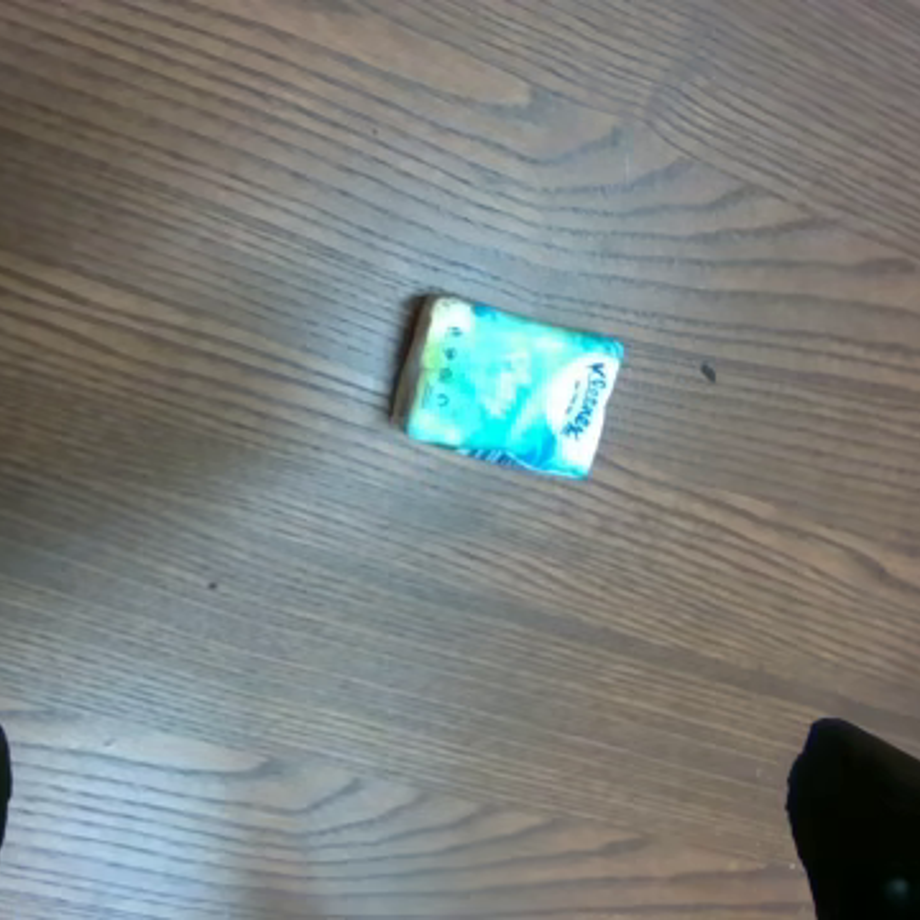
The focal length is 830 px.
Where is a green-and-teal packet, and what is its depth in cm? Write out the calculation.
Pixel: (504, 379)
Edges: (407, 362), (605, 414)
Size in the image = √((605 − 407)² + (414 − 362)²) = 205 px
Physical size ≈ 7.6 cm
Distance from the camera = focal length × physical size / size in the image = 830 × 7.6 / 205 = 30.8 cm
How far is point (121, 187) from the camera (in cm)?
29.0
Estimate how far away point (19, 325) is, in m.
0.292
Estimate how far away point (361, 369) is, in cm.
31.7
